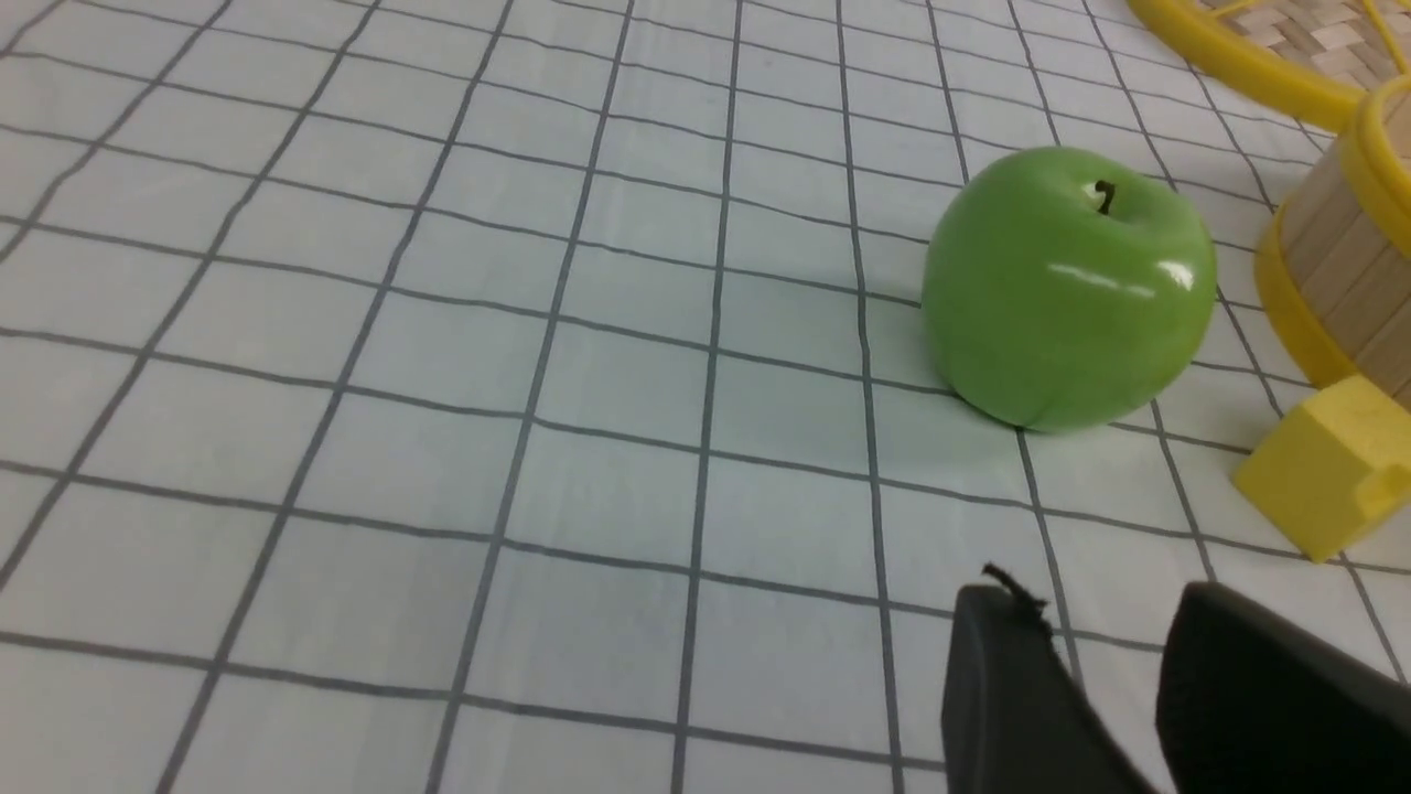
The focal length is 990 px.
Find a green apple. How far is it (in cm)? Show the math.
Position in the image: (1070, 255)
Edges: (934, 231), (1191, 356)
Size in the image = √((1191 - 934)² + (356 - 231)²) = 286 px
Real size ≈ 7.7 cm
Depth = focal length · real size / size in the image = 990 · 7.7 / 286 = 26.7 cm
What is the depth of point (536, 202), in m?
0.325
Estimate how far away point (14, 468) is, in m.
0.220
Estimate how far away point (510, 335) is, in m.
0.280
